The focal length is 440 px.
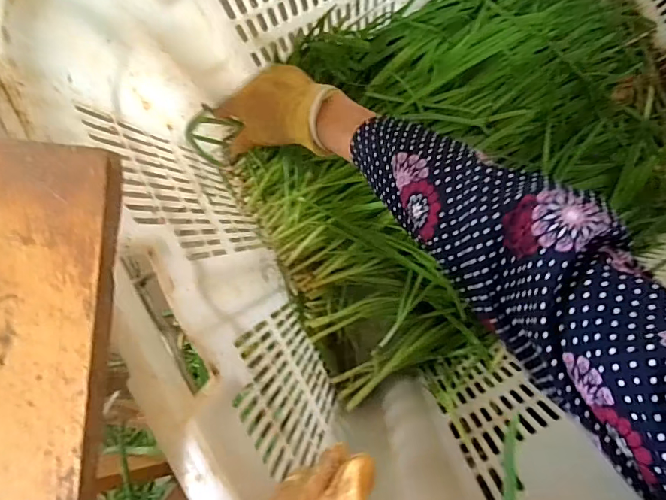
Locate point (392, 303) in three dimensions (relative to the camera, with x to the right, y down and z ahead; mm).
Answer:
(71, 64, 525)

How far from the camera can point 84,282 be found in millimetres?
194

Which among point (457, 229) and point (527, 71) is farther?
point (527, 71)

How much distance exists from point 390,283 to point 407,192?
222mm

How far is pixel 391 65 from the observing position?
0.525 meters

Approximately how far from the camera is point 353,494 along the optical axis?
0.535ft

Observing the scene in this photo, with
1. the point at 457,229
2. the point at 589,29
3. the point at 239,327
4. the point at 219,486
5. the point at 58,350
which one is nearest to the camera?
the point at 58,350

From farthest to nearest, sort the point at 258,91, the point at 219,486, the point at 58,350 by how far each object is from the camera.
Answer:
the point at 258,91 → the point at 219,486 → the point at 58,350

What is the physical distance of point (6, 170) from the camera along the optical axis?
19.6 centimetres

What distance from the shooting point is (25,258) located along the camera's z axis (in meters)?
0.195

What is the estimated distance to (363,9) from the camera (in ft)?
1.546

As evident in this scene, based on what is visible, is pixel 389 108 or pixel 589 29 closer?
pixel 389 108

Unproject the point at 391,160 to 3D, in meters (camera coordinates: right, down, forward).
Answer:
(0.044, -0.066, 0.325)

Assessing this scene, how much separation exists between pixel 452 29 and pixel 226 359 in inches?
17.88

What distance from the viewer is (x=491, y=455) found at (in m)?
0.350

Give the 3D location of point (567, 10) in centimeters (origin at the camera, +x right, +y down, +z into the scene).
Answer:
(29.9, -30.3, 54.5)

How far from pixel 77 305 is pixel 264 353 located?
219mm

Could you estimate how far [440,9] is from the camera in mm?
518

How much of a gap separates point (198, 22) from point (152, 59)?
55 millimetres

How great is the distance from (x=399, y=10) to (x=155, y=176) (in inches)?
13.06

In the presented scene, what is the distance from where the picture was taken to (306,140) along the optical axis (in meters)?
0.395

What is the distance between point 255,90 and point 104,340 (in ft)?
0.996

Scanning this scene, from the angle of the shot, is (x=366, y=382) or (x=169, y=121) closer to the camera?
(x=169, y=121)
